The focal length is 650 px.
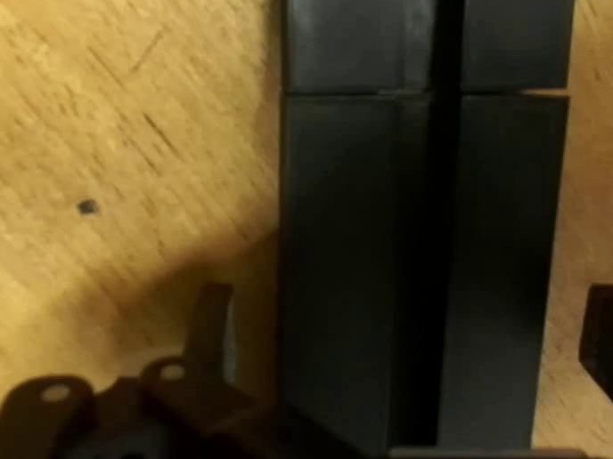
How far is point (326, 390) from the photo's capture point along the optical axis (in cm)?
16.1

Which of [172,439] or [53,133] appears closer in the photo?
[172,439]

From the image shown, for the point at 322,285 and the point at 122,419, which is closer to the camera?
the point at 122,419

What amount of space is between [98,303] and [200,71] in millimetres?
61

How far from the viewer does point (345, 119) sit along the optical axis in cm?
14.4

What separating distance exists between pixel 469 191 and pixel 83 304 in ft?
0.31

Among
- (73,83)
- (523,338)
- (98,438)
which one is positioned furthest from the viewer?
(523,338)

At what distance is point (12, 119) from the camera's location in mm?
143

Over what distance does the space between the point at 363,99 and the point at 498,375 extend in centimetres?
7.7

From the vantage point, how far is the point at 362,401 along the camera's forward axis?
0.532ft

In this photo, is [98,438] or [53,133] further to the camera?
[53,133]

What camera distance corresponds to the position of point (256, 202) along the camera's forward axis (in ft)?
0.52

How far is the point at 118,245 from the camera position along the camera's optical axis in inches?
6.06

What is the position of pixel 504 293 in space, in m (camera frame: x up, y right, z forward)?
(-0.016, 0.048, 0.160)

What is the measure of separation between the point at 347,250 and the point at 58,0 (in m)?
0.08

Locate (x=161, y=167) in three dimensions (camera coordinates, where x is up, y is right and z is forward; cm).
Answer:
(1.4, -3.4, 15.1)

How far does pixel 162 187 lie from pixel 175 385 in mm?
57

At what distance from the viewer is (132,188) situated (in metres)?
0.15

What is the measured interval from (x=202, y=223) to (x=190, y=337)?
3.7 cm

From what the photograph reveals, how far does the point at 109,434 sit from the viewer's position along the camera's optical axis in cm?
10.9

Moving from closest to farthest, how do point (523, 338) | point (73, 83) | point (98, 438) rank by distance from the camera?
1. point (98, 438)
2. point (73, 83)
3. point (523, 338)

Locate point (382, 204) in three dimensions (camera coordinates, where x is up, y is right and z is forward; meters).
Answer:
(0.006, 0.017, 0.150)

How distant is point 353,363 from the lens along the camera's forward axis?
0.523 ft
